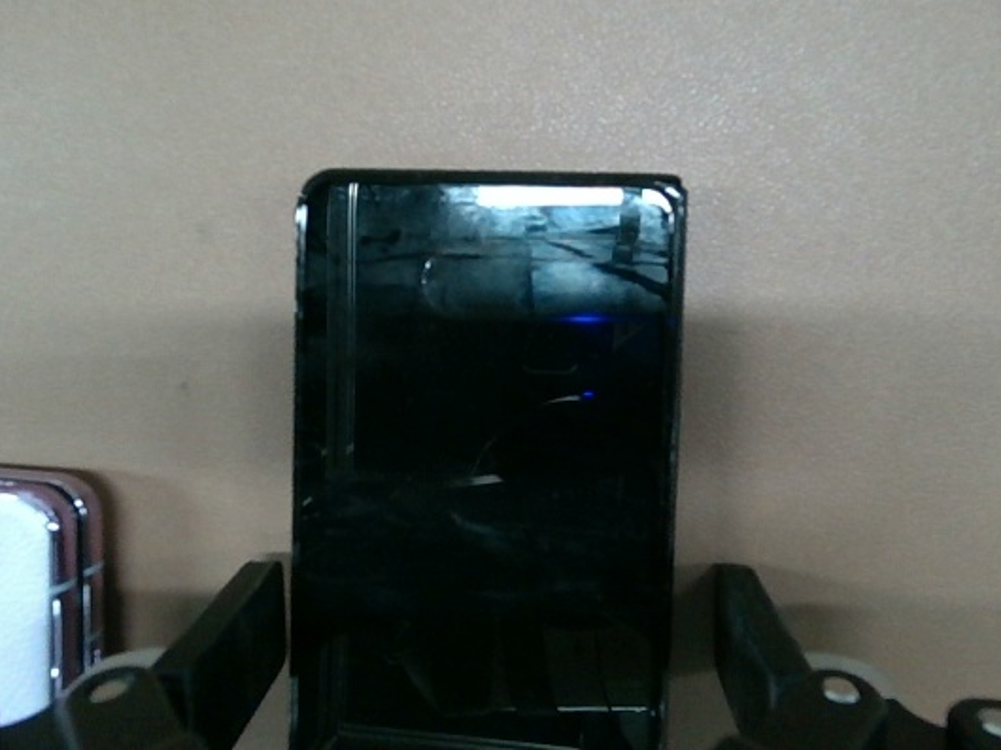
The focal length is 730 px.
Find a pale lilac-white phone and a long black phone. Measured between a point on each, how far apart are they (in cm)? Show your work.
Pale lilac-white phone: at (2, 590), depth ≈ 13.3 cm
Long black phone: at (490, 467), depth ≈ 12.7 cm
Offset across the image ≈ 9.3 cm
Depth offset = 13.3 - 12.7 = 0.6 cm
Total distance = sqrt(offset across the image^2 + depth offset^2) = sqrt(9.3^2 + 0.6^2) = 9.3 cm
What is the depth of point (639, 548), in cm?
12.7
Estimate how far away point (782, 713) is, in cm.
9.9
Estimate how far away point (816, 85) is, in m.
0.134
